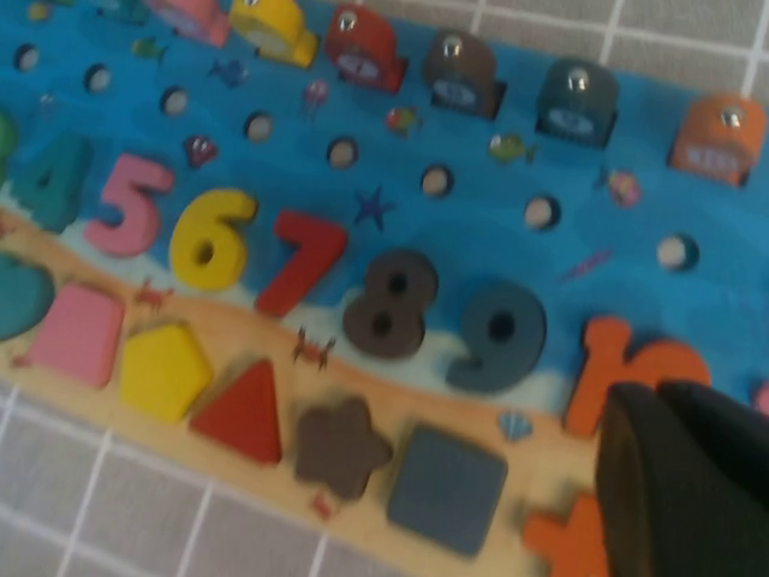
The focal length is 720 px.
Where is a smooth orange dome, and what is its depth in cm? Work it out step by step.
Position in the image: (717, 137)
Edge pixels: (682, 124), (760, 148)
Size in the image = √((760 - 682)² + (148 - 124)²) = 82 px
Real size ≈ 2.3 cm
Distance = focal length × real size / size in the image = 720 × 2.3 / 82 = 20.2 cm
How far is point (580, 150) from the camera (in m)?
0.26
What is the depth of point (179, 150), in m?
0.30
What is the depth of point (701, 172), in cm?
24.2
